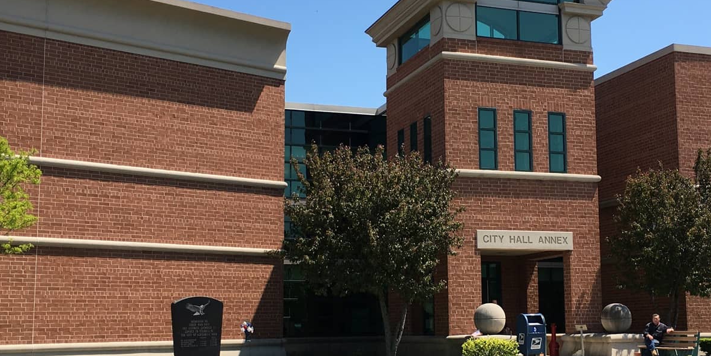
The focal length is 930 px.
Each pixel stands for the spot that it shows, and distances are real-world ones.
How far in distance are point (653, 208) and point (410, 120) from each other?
8.34m

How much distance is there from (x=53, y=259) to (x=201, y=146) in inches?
211

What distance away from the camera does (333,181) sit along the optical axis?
1009 inches

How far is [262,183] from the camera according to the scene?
29017mm

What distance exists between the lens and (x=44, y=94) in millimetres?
25832

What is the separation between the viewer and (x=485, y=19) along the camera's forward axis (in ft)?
94.9

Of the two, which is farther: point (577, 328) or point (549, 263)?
point (549, 263)

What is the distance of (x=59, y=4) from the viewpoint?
26.2m

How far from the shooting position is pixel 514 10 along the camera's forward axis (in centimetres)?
2917

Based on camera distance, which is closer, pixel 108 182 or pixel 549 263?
pixel 108 182

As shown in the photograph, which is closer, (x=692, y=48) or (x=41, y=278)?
(x=41, y=278)

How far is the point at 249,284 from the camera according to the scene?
2847 centimetres

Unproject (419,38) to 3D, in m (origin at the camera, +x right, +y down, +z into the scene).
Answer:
(2.09, -4.54, 30.31)

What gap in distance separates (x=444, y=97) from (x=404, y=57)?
4.03 m

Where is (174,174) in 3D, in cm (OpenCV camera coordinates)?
(-521, -11, 2745)

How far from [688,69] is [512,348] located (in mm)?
16942

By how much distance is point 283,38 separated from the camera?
2968 centimetres

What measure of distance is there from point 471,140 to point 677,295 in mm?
7708

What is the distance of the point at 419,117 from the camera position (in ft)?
98.5

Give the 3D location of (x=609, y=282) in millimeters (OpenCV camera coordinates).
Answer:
(8637, 3558, 31331)

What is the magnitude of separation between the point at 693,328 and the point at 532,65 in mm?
9648
